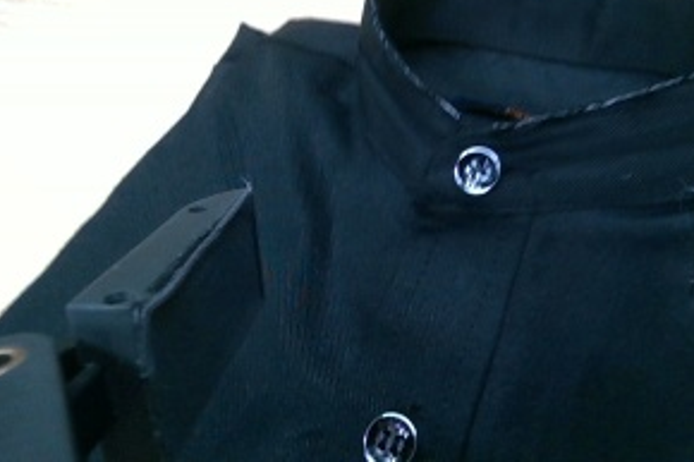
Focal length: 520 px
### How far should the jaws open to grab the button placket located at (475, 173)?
roughly 1.1 cm

